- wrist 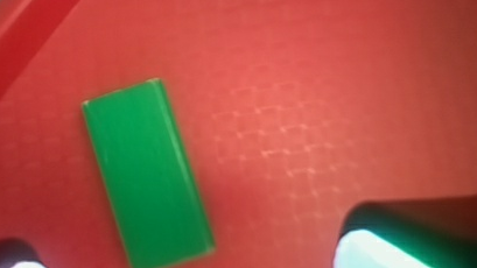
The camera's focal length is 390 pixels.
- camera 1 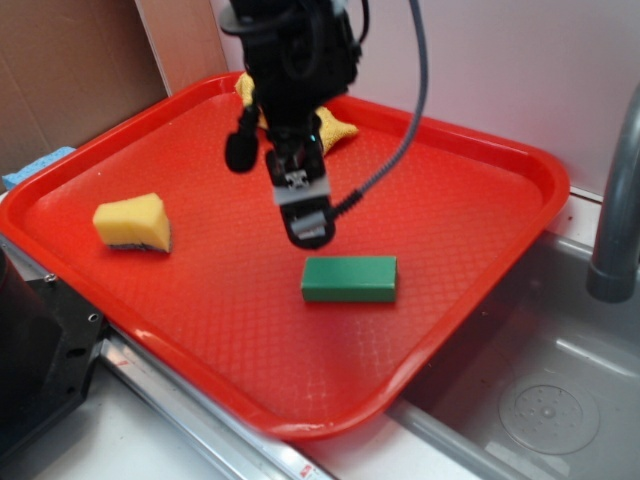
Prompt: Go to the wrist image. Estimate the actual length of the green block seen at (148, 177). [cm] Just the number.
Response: 6.2

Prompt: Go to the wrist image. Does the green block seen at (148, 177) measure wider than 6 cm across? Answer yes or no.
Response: No

